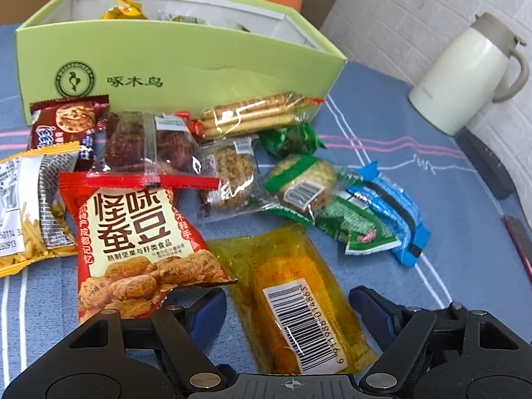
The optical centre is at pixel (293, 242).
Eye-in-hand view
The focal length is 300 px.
Roughly where is the white jug relative to the camera, in centimeters? Use x right, y down, z forward for the axes and give x, y, z.
Answer:
[30.7, -27.1, 43.4]
